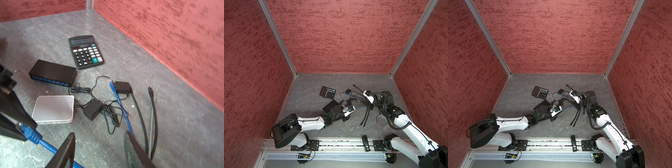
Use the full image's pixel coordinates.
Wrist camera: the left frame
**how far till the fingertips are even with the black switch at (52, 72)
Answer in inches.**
10.3 inches

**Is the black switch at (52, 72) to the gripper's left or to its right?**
left

